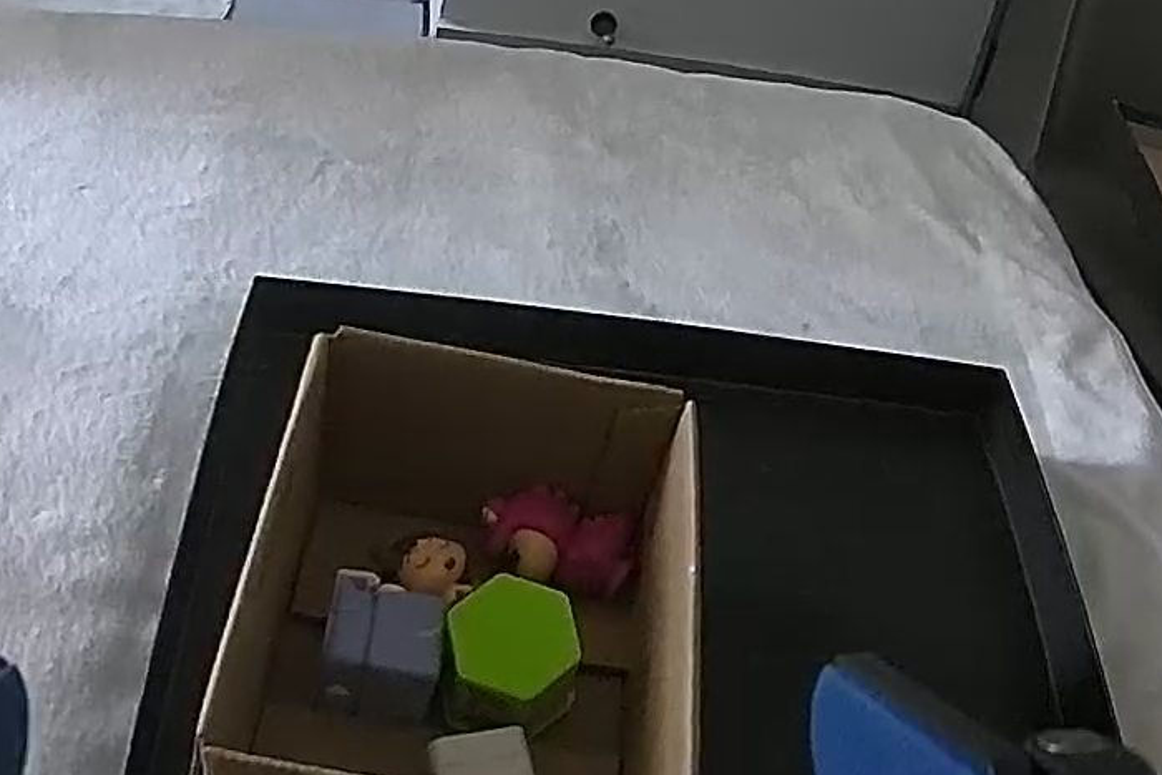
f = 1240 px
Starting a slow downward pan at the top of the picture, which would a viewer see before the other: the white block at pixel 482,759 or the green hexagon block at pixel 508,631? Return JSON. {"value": "the green hexagon block"}
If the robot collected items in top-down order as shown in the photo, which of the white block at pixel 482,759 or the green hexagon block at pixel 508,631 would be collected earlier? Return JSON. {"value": "the green hexagon block"}
